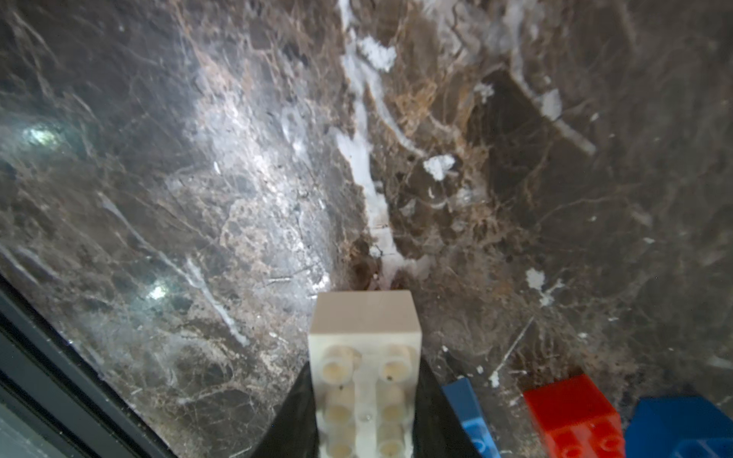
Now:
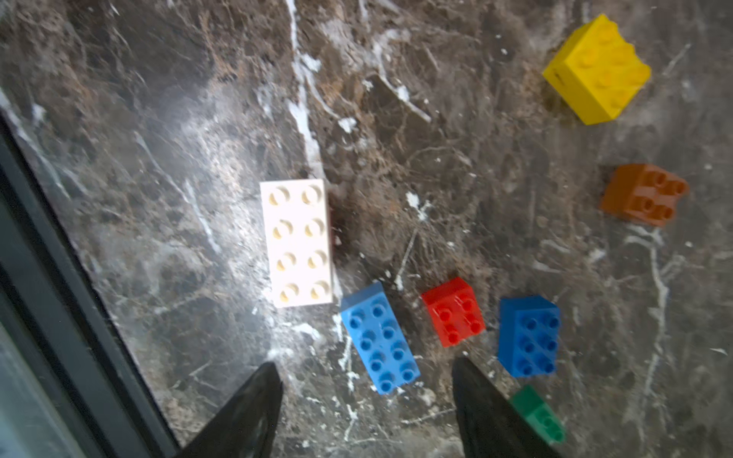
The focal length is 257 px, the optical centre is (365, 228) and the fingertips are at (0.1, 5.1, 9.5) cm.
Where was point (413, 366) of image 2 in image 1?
out of view
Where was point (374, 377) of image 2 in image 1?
out of view
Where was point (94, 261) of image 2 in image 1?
[93, 352]
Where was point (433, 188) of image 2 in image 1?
[574, 262]
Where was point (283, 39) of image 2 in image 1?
[324, 9]
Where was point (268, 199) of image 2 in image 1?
[325, 367]
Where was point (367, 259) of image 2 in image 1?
[452, 353]
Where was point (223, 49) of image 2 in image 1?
[213, 40]
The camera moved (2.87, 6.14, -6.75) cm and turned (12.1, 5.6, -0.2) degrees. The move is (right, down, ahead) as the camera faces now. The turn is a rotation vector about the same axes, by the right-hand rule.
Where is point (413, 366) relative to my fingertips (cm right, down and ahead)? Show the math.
Match in image 1: out of view, so can't triangulate
Estimated depth ≈ 17.5 cm
Right of the camera ≈ 3.3 cm
Down from the camera ≈ 8.8 cm
From the fingertips = (right, down, depth) - fingertips = (3.3, 8.8, 17.5) - (0.1, 5.1, 9.5) = (3.2, 3.7, 8.0) cm
Between the fingers? no
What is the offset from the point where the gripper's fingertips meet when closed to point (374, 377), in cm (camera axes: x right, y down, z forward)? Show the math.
Match in image 1: out of view, so can't triangulate
Estimated depth ≈ 17.5 cm
Right of the camera ≈ 0.6 cm
Down from the camera ≈ 9.5 cm
From the fingertips = (right, down, depth) - fingertips = (0.6, 9.5, 17.5) - (0.1, 5.1, 9.5) = (0.5, 4.4, 8.0) cm
Between the fingers? no
